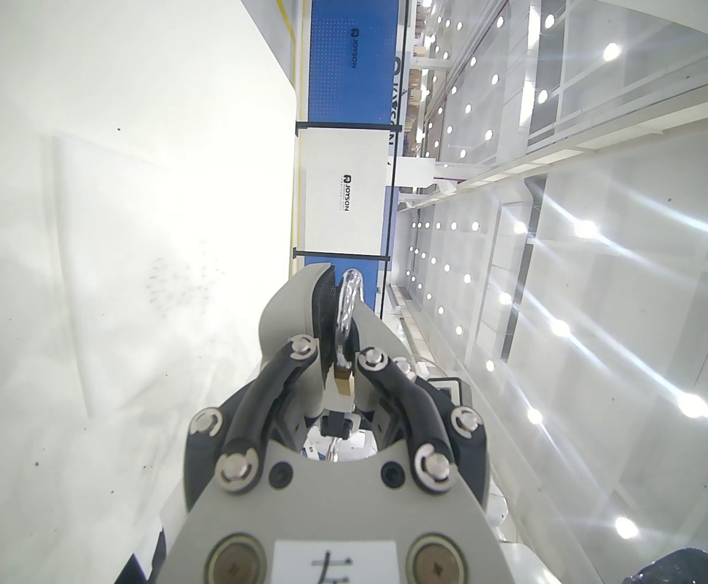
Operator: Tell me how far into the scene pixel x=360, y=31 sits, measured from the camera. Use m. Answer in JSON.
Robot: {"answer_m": 2.50}
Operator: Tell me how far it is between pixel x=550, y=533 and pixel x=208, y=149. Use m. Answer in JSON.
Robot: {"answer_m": 10.14}
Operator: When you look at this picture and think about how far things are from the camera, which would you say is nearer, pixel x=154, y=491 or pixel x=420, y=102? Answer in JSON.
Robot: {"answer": "pixel x=154, y=491"}
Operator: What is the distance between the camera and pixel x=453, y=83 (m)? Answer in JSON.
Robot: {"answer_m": 9.51}
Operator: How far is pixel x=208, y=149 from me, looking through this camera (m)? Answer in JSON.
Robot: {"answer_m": 0.30}
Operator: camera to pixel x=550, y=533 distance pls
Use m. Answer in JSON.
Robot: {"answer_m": 6.08}
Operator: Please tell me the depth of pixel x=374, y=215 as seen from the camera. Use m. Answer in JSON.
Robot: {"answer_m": 3.02}
